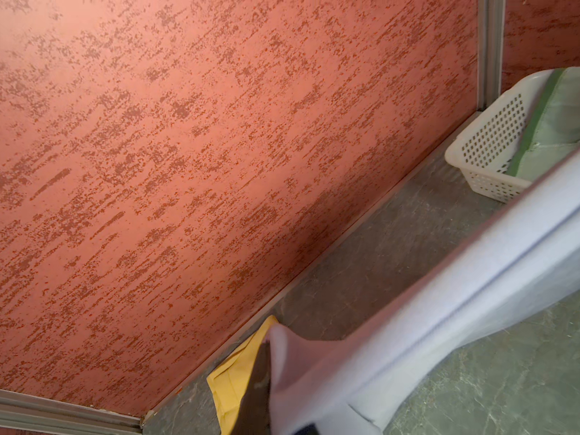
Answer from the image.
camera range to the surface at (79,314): 40.9 centimetres
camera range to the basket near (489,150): 53.8 centimetres
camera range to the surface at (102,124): 31.1 centimetres
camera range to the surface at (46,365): 42.1 centimetres
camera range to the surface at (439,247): 50.7 centimetres
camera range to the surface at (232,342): 59.0 centimetres
